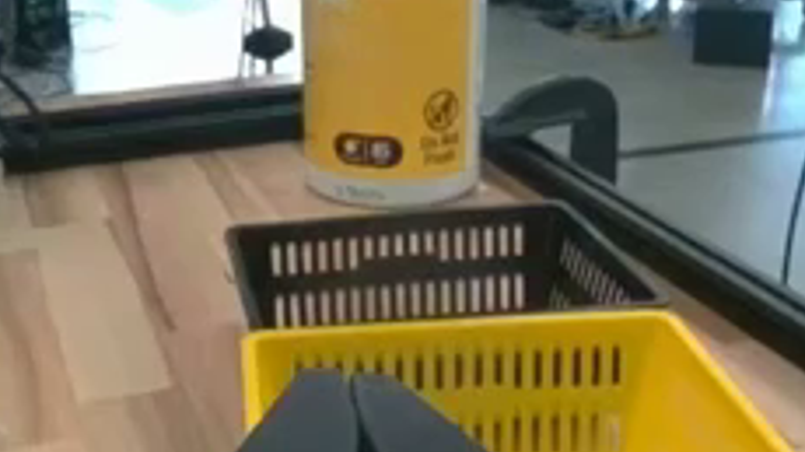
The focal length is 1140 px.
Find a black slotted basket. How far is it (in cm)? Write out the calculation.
Location: (509, 261)
Endpoints: (234, 277), (618, 253)
Apparent span = √((618 − 234)² + (277 − 253)²) = 385 px
True span ≈ 16.2 cm
Distance from the camera = focal length × true span ÷ apparent span = 1140 × 16.2 ÷ 385 = 48.0 cm
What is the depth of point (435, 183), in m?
0.655
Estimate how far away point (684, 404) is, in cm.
37.5
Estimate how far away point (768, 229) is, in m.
2.710
